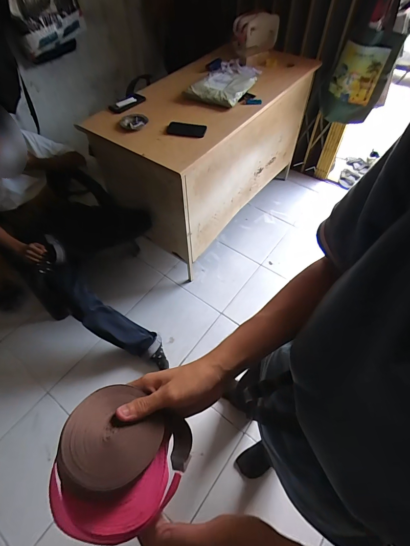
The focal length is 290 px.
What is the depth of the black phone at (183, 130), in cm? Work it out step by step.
Edges: (166, 127), (205, 132)
Real size across the view ≈ 16.2 cm
Apparent size = √((205 − 166)² + (132 − 127)²) = 39 px
Depth = focal length × real size / apparent size = 290 × 16.2 / 39 = 120.5 cm
